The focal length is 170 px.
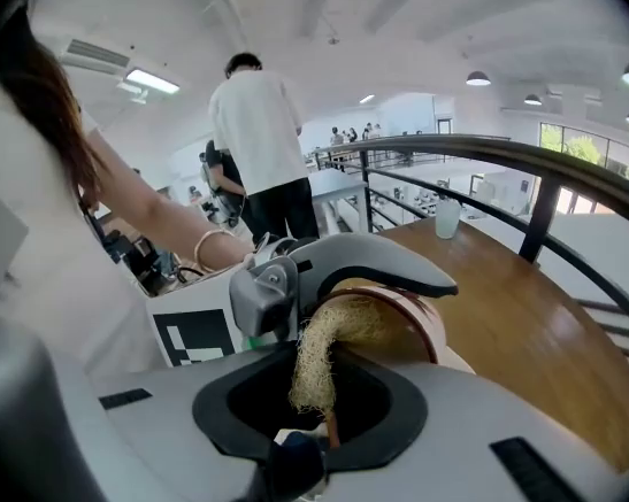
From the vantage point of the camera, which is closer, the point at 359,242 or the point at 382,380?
the point at 382,380

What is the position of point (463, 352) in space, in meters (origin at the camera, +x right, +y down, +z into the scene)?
(0.246, 0.166, 0.208)

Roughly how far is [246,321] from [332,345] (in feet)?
0.17

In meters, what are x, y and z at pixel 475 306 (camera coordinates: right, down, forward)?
(0.321, 0.109, 0.263)

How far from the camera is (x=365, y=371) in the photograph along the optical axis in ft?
0.21

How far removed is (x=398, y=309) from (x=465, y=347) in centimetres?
28.4

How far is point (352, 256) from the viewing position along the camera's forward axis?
10.4cm

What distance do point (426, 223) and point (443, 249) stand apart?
16.9 cm

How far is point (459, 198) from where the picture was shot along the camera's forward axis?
0.56 meters

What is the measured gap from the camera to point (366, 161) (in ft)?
4.67

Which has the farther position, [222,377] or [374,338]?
[374,338]

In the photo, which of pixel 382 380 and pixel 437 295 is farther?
pixel 437 295

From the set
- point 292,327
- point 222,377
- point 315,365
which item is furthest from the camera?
point 292,327

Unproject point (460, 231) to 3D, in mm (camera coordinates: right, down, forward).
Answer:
(476, -66, 468)

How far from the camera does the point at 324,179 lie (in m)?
1.49

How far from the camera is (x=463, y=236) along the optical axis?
1.455 feet

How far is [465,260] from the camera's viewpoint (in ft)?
1.21

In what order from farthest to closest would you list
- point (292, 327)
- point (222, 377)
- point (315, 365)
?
point (292, 327) → point (315, 365) → point (222, 377)

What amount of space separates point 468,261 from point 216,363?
0.53m

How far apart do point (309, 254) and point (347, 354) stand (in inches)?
2.45

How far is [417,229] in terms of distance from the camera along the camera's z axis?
54.4cm

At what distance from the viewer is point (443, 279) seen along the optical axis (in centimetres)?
9.1

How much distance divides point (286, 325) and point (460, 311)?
0.35m
